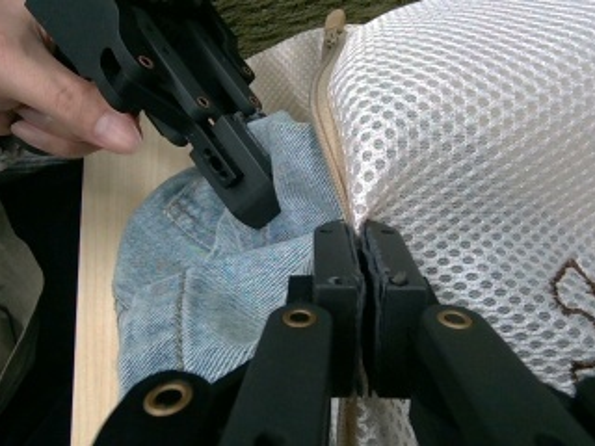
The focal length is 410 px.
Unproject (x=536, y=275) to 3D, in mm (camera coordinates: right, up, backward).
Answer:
(79, -18, -131)

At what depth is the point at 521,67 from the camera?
0.474 ft

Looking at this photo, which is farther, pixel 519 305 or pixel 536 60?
pixel 536 60

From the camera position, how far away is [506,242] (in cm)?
13.6

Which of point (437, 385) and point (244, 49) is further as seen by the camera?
point (244, 49)

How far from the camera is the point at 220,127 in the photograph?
0.500 feet

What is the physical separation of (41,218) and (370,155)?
0.376m

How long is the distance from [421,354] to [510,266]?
8.0cm

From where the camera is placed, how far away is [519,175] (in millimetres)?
143

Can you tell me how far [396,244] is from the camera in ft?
0.303

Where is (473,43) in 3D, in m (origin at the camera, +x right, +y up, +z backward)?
(0.067, 0.068, -0.151)

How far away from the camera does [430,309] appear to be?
0.071 meters

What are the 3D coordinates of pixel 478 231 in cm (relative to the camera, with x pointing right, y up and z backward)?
(6.2, -0.3, -13.6)

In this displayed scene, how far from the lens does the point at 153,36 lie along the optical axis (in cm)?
15.3

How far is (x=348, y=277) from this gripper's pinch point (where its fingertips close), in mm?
33

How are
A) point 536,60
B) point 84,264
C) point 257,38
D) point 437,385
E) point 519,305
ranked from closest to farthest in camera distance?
1. point 437,385
2. point 519,305
3. point 536,60
4. point 84,264
5. point 257,38

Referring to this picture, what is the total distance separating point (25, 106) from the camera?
0.199 m

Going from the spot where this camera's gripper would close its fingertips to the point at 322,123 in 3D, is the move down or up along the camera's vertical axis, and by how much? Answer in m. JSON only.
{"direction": "up", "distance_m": 0.042}

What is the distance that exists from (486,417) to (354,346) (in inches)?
1.29

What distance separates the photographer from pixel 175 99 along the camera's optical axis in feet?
0.506

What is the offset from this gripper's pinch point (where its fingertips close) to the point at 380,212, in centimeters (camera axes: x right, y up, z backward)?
(1.3, 1.0, -1.4)

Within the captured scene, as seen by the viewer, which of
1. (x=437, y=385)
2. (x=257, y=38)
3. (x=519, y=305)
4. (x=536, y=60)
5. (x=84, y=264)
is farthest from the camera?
(x=257, y=38)

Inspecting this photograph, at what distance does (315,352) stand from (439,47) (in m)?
0.133

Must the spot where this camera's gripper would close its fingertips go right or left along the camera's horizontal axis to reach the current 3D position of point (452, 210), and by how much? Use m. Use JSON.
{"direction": "right", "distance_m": 0.041}

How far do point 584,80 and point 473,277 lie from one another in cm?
9.2

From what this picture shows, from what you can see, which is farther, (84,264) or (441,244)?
(84,264)

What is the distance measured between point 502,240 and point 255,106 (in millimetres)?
115
